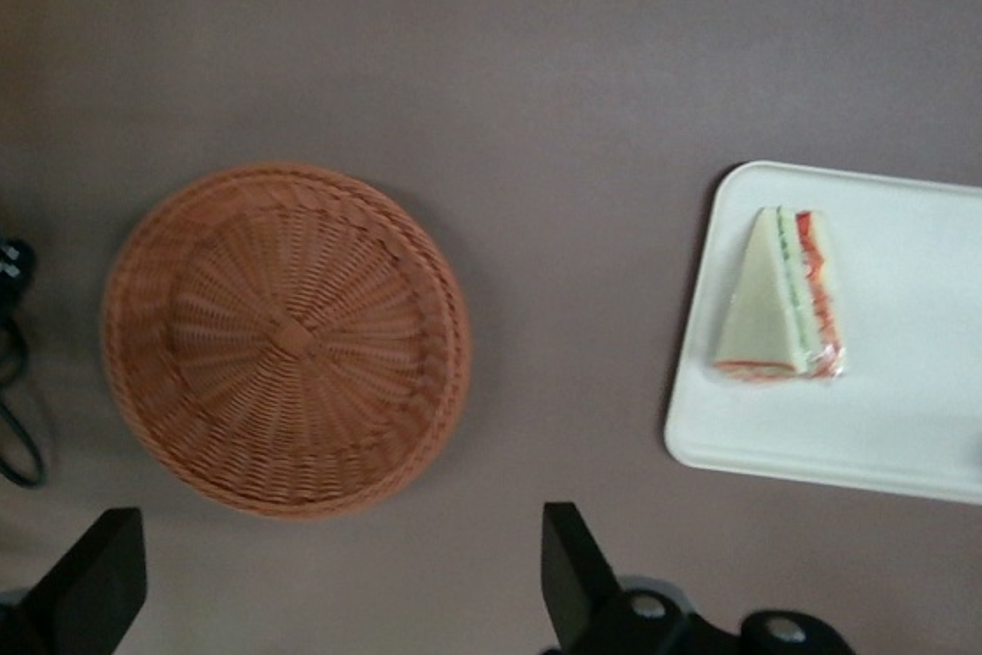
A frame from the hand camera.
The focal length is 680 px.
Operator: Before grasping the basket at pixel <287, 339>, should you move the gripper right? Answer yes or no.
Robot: No
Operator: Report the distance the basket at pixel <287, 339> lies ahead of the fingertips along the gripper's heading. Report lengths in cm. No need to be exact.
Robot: 41 centimeters
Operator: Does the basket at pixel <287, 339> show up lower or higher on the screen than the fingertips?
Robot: Higher
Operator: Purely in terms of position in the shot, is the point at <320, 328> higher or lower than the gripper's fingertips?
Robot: Higher
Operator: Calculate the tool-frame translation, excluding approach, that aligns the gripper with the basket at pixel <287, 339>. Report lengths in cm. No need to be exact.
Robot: Left: 11 centimeters and down: 6 centimeters
